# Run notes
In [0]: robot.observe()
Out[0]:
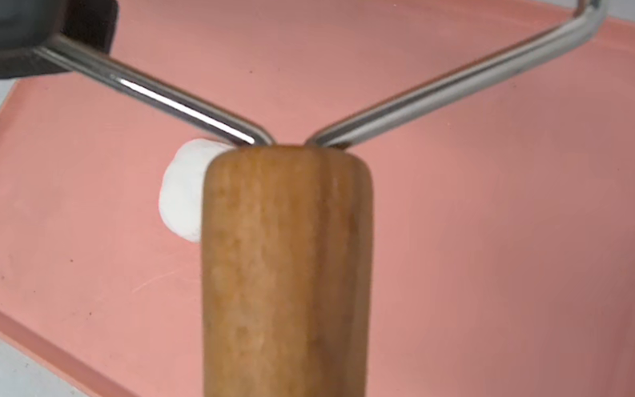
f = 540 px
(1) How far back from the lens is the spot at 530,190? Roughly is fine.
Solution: roughly 28 cm
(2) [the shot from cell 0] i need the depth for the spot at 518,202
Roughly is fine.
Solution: roughly 28 cm
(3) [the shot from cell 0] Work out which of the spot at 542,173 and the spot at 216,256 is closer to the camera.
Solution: the spot at 216,256
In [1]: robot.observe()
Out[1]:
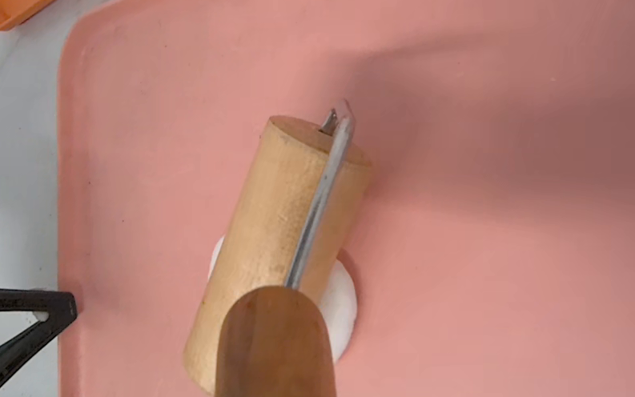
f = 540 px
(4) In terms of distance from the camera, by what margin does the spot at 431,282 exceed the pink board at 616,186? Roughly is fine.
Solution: roughly 3 cm
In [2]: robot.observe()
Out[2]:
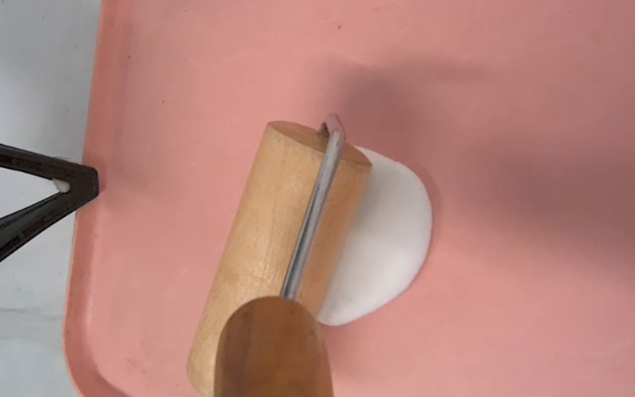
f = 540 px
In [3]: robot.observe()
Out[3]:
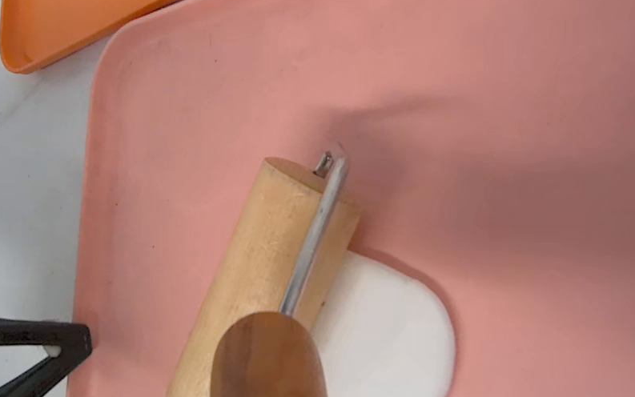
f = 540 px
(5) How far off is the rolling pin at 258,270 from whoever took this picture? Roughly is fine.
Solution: roughly 17 cm
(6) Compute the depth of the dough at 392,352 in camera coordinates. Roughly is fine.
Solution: roughly 19 cm
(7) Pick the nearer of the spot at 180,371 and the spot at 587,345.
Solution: the spot at 587,345
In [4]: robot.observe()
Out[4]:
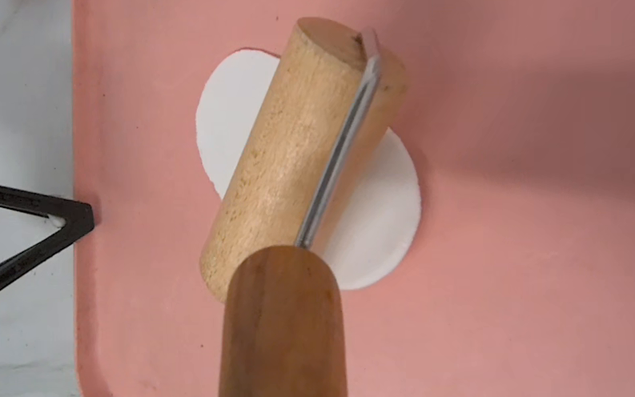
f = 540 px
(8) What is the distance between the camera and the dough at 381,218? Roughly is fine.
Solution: roughly 21 cm
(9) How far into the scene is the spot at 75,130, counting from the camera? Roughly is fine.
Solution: roughly 32 cm
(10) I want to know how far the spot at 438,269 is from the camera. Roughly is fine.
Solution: roughly 20 cm
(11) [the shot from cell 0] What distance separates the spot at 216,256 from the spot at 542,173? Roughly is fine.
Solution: roughly 24 cm
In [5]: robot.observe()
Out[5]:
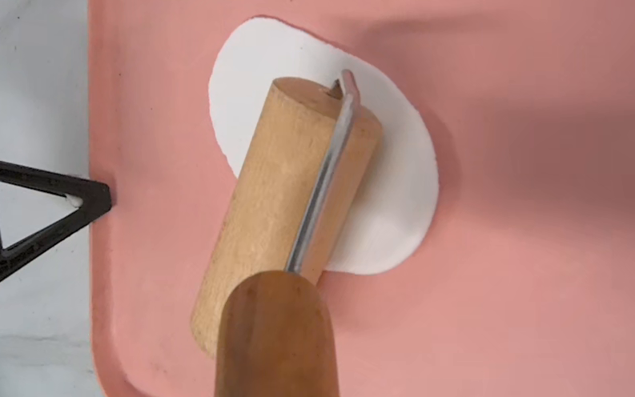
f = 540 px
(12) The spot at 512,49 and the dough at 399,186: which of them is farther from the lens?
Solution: the dough at 399,186
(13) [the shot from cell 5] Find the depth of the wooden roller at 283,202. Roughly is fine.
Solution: roughly 17 cm
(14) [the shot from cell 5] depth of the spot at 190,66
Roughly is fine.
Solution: roughly 25 cm
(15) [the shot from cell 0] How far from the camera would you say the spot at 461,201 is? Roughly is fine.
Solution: roughly 28 cm
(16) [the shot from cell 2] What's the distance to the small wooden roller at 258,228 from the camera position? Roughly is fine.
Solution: roughly 17 cm
